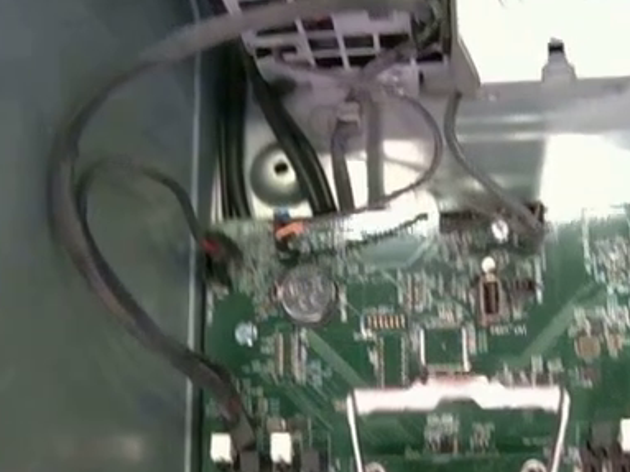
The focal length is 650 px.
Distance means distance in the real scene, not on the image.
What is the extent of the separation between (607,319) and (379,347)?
0.271 feet

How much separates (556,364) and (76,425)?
0.513 feet

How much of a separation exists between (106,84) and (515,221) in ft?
0.470

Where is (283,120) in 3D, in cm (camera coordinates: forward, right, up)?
(27.7, -1.2, 4.7)

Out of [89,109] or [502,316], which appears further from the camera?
[502,316]

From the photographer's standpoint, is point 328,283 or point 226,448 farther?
point 328,283

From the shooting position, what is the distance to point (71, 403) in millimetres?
161

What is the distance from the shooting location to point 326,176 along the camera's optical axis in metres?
0.270

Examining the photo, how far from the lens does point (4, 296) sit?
5.44 inches

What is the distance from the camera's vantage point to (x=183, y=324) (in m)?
0.234

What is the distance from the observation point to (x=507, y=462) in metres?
0.216

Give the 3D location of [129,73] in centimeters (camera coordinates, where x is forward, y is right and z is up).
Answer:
(17.0, -4.6, 4.0)

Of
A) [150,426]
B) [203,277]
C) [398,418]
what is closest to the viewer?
[150,426]

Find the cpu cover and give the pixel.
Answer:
[458,397]

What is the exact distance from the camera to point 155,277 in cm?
21.4

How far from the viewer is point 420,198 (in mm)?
259

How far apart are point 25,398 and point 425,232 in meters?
0.148

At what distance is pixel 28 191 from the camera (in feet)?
0.492
